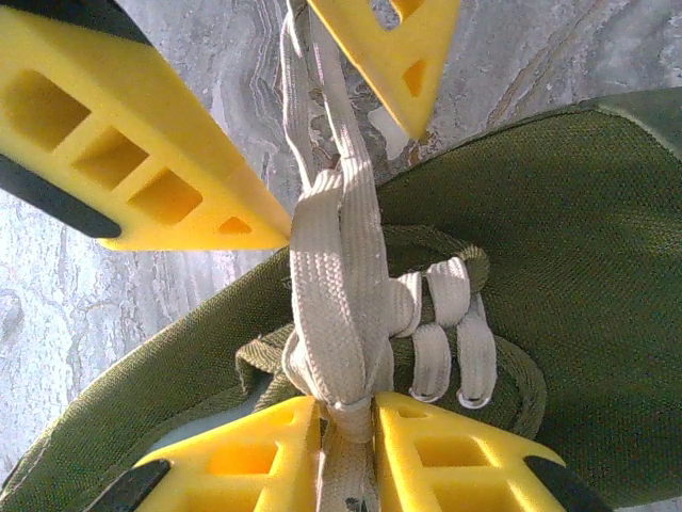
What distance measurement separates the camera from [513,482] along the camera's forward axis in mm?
57

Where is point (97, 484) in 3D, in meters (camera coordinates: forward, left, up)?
(0.138, 0.082, -0.076)

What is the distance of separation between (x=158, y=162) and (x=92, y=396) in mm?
105

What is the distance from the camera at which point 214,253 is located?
0.579 feet

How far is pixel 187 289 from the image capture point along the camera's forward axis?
179mm

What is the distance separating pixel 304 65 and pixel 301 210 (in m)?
0.09

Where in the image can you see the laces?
[339, 267]

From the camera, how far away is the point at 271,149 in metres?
0.17

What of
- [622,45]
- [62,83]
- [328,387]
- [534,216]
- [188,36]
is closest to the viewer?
[62,83]

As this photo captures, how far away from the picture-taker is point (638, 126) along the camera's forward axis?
101 mm

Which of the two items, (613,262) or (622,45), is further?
(622,45)

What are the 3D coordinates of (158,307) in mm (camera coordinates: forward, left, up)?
(183, 81, -23)

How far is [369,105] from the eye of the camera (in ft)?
0.53

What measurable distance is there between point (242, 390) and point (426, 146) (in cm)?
10.5

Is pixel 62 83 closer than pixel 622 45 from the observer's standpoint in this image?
Yes

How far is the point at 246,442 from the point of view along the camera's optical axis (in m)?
0.07

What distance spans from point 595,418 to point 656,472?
1.6 centimetres

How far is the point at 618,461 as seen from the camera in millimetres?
92
